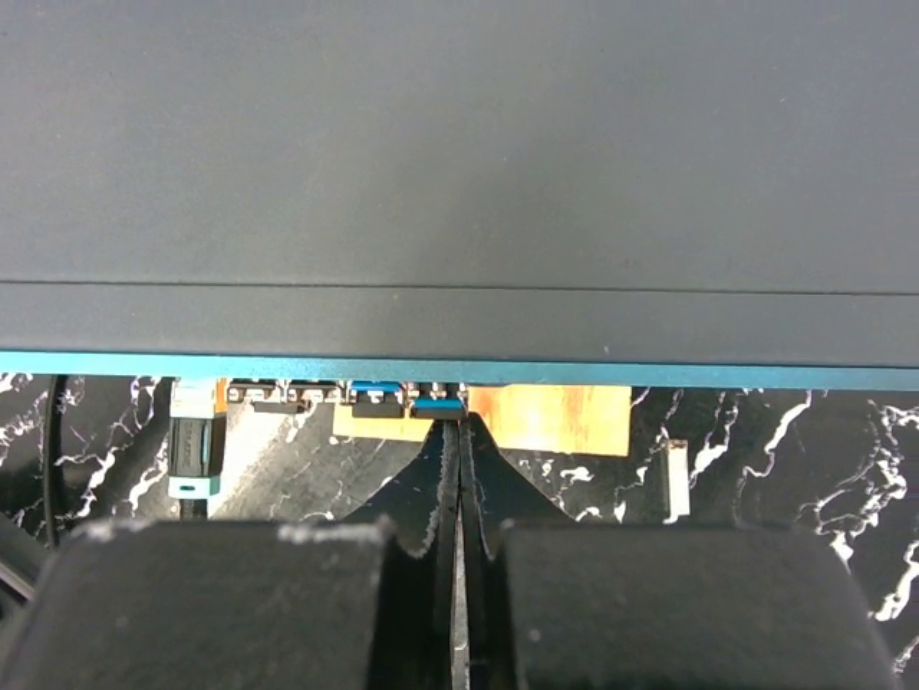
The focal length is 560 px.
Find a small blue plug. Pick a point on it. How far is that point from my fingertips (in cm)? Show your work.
Where the fingertips would meet: pixel (458, 424), depth: about 14.9 cm
Small blue plug: pixel (438, 407), depth: about 13.2 cm
Ahead = object depth - fingertip depth = 13.2 - 14.9 = -1.7 cm
Right of the fingertips: about -0.4 cm
Down from the fingertips: about -0.6 cm
Straight-line distance = sqrt(ahead^2 + right^2 + down^2) = sqrt((-1.7)^2 + (-0.4)^2 + (-0.6)^2) = 1.8 cm
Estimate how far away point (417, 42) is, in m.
0.127
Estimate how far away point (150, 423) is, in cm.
43.3
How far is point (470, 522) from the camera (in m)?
0.090
